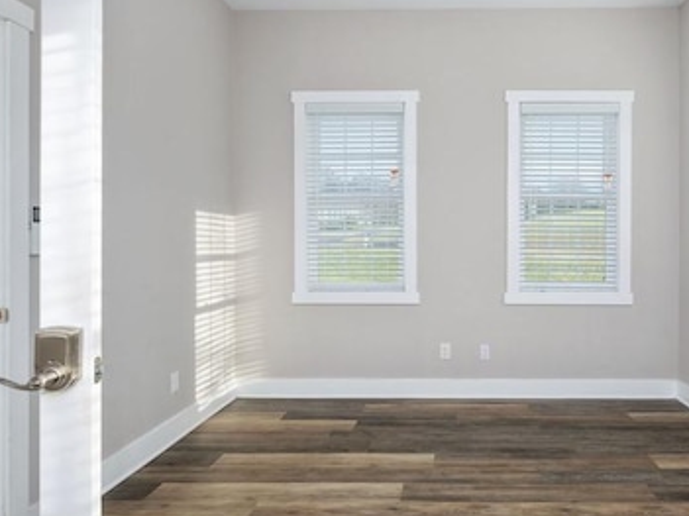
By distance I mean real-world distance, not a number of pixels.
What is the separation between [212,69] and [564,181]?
259 centimetres

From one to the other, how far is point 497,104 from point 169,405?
2.89 m

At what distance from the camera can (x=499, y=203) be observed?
3977 millimetres

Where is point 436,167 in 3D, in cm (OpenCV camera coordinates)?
(69, -66, 406)

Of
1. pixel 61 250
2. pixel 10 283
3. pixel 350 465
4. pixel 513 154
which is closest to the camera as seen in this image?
pixel 61 250

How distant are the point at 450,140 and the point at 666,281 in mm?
1886

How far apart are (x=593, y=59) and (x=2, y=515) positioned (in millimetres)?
4096

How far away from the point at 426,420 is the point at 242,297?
164 cm

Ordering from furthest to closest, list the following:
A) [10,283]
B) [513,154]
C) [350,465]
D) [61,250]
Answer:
1. [513,154]
2. [350,465]
3. [10,283]
4. [61,250]

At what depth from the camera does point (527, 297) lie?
3.95m

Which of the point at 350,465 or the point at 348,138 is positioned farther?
the point at 348,138

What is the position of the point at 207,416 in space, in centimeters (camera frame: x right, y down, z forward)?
(-85, 103, 391)

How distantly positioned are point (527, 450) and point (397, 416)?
96 centimetres

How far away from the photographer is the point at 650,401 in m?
3.73

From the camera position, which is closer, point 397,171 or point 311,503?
point 311,503

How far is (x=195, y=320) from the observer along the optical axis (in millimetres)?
3761

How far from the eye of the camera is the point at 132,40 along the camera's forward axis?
10.2 ft

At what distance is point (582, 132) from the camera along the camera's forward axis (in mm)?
3885

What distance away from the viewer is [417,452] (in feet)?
10.2

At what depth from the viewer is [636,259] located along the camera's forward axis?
381 cm

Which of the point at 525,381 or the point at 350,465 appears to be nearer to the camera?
the point at 350,465

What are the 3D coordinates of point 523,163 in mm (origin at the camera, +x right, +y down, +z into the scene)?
(1321, -693, 3963)

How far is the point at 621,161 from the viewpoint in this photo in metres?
3.79
